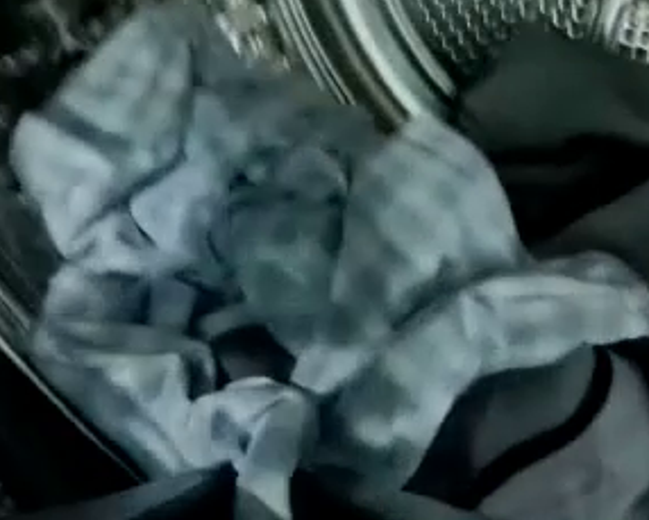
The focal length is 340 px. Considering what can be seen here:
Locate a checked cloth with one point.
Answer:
(309, 278)

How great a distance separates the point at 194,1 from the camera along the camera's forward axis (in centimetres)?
26.2

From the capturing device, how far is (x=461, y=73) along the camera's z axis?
28.5cm

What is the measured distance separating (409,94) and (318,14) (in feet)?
0.351

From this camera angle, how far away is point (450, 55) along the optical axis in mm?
280

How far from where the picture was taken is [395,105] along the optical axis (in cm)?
31.1

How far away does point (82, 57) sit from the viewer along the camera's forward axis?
0.184 m

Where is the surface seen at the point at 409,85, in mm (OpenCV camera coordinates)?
(79, -158, 302)

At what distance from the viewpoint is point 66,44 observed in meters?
0.175

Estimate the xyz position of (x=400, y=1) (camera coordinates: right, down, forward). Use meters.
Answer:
(0.070, -0.218, 0.263)

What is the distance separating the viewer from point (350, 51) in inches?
11.67

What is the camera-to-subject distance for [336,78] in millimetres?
310

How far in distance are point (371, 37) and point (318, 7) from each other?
53 mm
